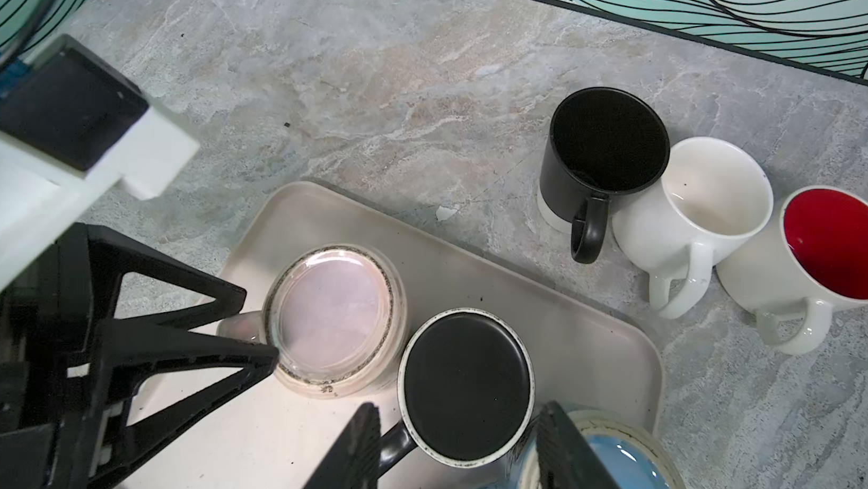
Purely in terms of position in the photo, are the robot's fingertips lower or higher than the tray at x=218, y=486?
The robot's fingertips are higher in the photo.
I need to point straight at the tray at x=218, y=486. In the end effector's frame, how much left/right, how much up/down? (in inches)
Move the gripper 6.9 in left and 7.8 in down.
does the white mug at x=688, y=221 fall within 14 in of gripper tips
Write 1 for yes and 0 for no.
1
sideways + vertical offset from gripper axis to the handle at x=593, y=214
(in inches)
Shift 4.0 in right and 1.1 in down.
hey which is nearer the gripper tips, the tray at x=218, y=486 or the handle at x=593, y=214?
Closer one's the handle.
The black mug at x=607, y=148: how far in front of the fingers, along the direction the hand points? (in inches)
10.1 in in the pointing direction.
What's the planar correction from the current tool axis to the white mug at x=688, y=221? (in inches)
Move 6.8 in right and 1.2 in down.
